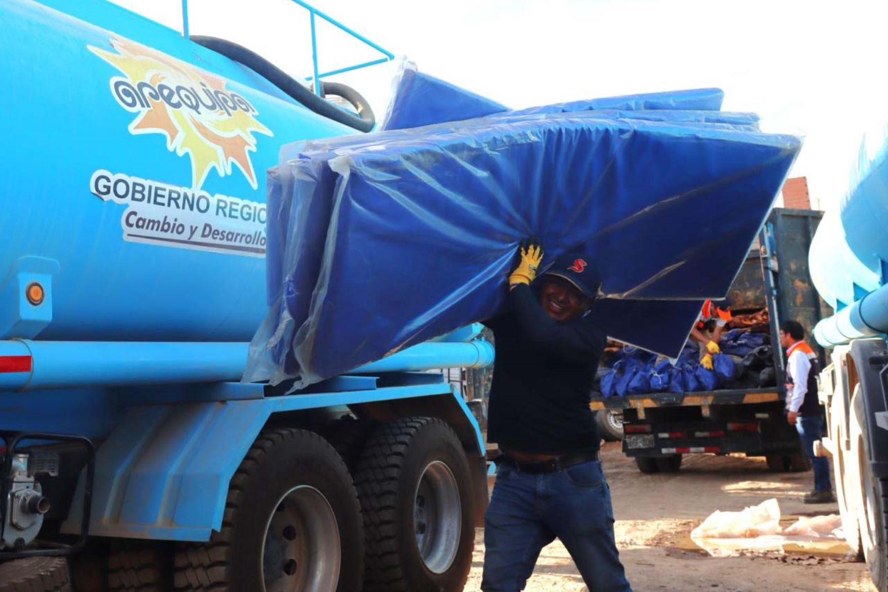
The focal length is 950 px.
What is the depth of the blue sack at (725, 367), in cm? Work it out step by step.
Edge pixels: (723, 352), (723, 382)
True size ≈ 35.1 cm
Apparent size = 382 − 352 = 30 px
Depth = focal length × true size ÷ apparent size = 950 × 35.1 ÷ 30 = 1111.5 cm
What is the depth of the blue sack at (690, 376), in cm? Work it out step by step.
Edge pixels: (688, 364), (692, 392)
True size ≈ 33.8 cm
Apparent size = √((692 − 688)² + (392 − 364)²) = 28 px
Depth = focal length × true size ÷ apparent size = 950 × 33.8 ÷ 28 = 1146.8 cm
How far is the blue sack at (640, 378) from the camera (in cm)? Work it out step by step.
Edge pixels: (639, 369), (638, 394)
True size ≈ 30.9 cm
Apparent size = √((639 − 638)² + (394 − 369)²) = 25 px
Depth = focal length × true size ÷ apparent size = 950 × 30.9 ÷ 25 = 1174.2 cm
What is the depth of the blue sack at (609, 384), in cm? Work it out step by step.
Edge pixels: (609, 368), (606, 398)
True size ≈ 36.9 cm
Apparent size = √((609 − 606)² + (398 − 368)²) = 30 px
Depth = focal length × true size ÷ apparent size = 950 × 36.9 ÷ 30 = 1168.5 cm
